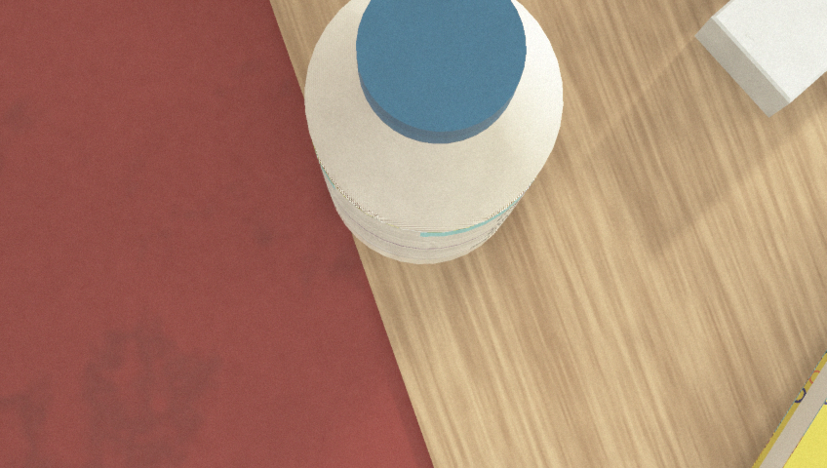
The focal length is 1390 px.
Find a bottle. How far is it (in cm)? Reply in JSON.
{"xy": [431, 120], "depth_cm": 24.3}
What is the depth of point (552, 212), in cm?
38.5
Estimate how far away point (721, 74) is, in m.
0.390
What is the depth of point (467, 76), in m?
0.244
